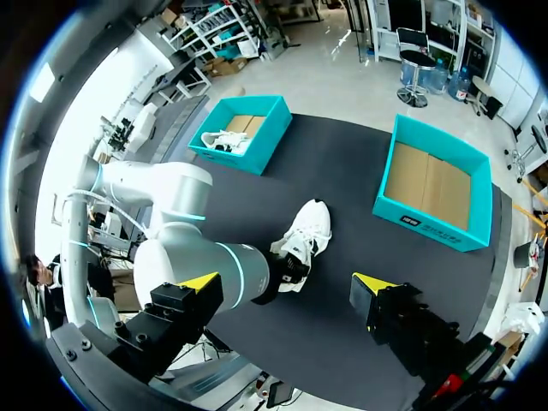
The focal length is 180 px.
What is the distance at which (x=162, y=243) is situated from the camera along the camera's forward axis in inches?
5.80

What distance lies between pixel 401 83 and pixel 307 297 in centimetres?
246.0

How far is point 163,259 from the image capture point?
0.433 feet

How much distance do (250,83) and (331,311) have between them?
3.012m

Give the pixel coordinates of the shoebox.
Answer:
(466,239)

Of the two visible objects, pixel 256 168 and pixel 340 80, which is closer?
pixel 256 168

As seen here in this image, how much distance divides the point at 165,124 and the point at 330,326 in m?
1.856

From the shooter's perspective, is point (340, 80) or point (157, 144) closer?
point (157, 144)

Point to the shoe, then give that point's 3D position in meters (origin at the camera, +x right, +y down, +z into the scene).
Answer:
(306, 230), at (0.052, 0.054, 0.485)

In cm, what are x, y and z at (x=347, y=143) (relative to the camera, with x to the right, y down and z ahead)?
(21.6, -24.4, 59.6)

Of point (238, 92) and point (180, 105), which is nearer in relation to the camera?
point (180, 105)

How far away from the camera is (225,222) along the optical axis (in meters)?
0.668

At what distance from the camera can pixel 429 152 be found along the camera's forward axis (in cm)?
47.0

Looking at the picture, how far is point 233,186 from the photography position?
27.76 inches

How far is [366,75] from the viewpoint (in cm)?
164.4

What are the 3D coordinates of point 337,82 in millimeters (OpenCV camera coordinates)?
(613, -1566, 1733)

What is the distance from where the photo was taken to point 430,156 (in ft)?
1.551

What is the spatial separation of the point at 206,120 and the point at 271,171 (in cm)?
43.4

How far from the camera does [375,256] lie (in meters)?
0.468
